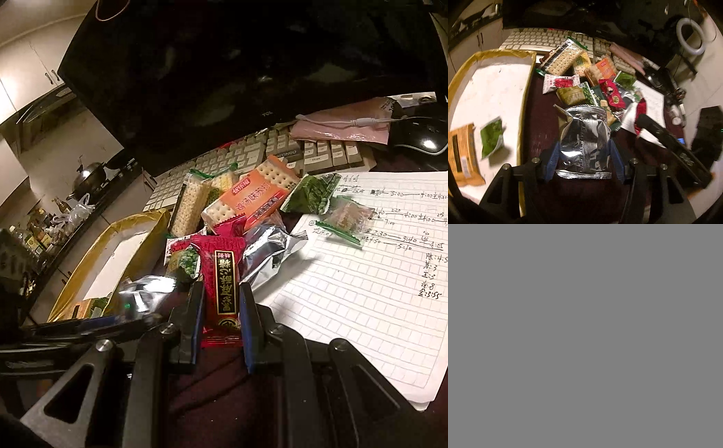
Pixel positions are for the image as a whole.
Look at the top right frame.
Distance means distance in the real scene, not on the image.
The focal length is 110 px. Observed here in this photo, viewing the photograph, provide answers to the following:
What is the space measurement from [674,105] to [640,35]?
285 millimetres

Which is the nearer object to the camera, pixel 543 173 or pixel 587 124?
pixel 543 173

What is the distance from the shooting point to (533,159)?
2.91 inches

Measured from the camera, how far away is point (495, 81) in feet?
0.513

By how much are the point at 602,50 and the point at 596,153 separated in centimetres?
29.7

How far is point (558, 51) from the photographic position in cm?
18.3

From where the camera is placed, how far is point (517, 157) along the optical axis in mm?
94

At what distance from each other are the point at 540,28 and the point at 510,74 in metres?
0.213

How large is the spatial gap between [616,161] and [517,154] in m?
0.102

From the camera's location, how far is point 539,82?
0.614ft

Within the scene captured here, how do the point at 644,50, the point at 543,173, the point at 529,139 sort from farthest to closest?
the point at 644,50, the point at 529,139, the point at 543,173

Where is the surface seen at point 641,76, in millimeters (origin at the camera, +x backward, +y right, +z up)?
(-320, 204, 132)

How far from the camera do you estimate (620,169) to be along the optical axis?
0.240 ft

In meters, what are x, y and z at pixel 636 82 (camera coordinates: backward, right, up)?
(-0.285, 0.159, 0.095)

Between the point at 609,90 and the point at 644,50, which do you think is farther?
the point at 644,50

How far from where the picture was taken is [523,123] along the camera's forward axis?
0.128 metres

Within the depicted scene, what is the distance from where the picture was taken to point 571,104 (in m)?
0.164
